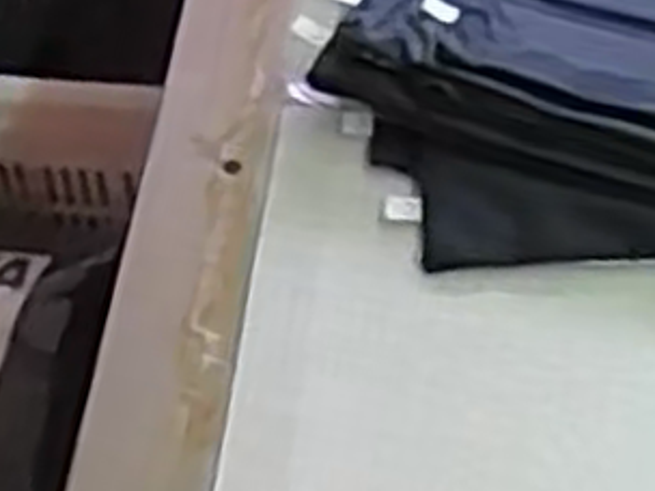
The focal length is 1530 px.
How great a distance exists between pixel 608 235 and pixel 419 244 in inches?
2.90

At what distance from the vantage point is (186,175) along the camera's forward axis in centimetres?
61.8

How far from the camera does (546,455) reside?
544 millimetres

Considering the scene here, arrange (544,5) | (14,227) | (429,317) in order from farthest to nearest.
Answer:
1. (14,227)
2. (544,5)
3. (429,317)

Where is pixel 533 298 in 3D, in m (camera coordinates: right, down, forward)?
(0.078, 0.020, 0.581)

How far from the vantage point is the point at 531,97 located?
0.599 m

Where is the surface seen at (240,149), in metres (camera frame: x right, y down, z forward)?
(-0.035, -0.039, 0.618)

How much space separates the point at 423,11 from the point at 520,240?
4.18 inches

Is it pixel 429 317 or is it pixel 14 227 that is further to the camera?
pixel 14 227

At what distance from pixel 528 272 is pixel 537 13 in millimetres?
123

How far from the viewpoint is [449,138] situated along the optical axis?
1.981 ft

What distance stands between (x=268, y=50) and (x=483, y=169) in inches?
4.29

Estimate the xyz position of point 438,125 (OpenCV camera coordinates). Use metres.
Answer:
(0.044, -0.047, 0.605)

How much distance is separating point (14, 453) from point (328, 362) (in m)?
0.596

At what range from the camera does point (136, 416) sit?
557 millimetres

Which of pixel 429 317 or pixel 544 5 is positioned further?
pixel 544 5

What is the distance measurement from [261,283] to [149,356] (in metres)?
0.049

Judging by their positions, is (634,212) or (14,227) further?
(14,227)

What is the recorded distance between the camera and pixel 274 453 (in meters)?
0.544

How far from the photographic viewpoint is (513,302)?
1.904 ft

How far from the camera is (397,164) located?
612mm

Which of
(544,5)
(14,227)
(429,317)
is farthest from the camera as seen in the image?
(14,227)

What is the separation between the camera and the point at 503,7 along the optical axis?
0.637 metres
